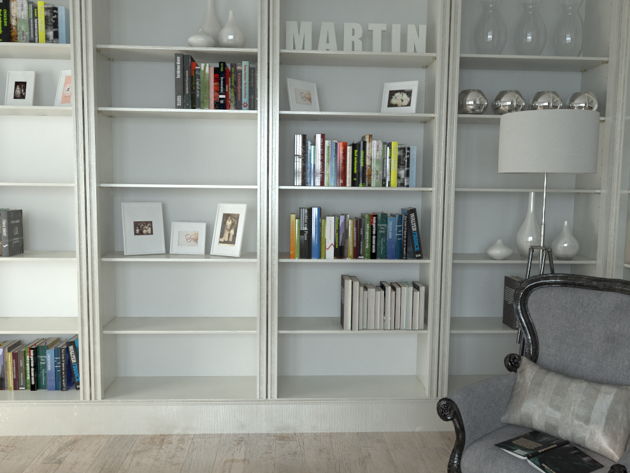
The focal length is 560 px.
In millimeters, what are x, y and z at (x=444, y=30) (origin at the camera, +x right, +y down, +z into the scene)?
(696, -1110, 3044)

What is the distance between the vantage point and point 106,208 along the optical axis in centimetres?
326

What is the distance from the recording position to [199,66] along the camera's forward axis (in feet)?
10.4

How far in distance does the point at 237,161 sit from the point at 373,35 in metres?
1.07

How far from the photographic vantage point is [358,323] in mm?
3209

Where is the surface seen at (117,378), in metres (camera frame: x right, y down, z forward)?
(-1.21, 0.87, 3.46)

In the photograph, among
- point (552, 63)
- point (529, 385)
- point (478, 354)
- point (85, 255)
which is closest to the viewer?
point (529, 385)

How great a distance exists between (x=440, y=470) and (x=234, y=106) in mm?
2162

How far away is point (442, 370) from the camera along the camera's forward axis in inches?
127

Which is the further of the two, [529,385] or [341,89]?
[341,89]

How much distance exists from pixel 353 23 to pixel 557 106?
123 centimetres

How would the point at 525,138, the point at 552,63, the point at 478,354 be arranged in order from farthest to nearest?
the point at 478,354 → the point at 552,63 → the point at 525,138

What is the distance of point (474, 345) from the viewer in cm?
361

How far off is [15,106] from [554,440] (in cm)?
303

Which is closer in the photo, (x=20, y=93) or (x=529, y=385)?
(x=529, y=385)

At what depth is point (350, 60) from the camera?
3.24 metres

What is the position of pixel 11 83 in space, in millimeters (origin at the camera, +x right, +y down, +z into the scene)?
(-1730, -872, 3216)

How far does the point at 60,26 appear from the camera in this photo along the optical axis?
10.2 ft

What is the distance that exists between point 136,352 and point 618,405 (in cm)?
264

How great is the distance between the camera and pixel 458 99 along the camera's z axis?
3.17 metres

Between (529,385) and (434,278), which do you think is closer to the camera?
(529,385)

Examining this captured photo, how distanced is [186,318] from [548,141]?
2252 mm

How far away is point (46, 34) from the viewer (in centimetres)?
310
